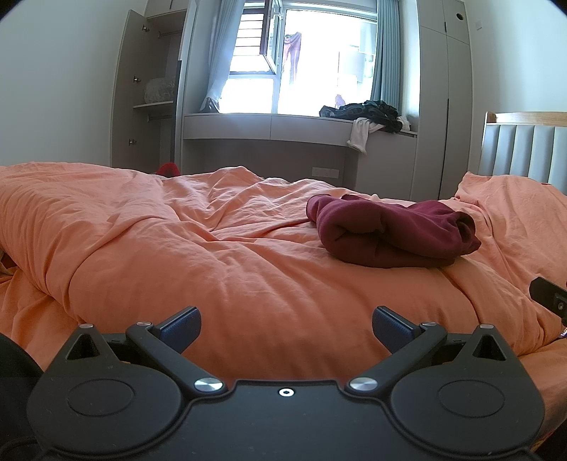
> Check if the surface at [353, 26] is closer to camera than the surface at [462, 160]. Reply YES or NO.
NO
> If I'm looking through this camera, how far away is the surface at [166, 74]? No need to be exact. Spell it out.
two hundred two centimetres
> Estimate how far from the lens the surface at [280, 305] is. No need to be exact. Spell it out.
twenty-four centimetres
> Does the camera see the surface at [241, 58] at a greater distance than the surface at [63, 282]? Reply YES or NO.
YES
> So how far away from us is the surface at [479, 71] in this picture? No need to be exact. Spell it out.
one hundred forty-six centimetres
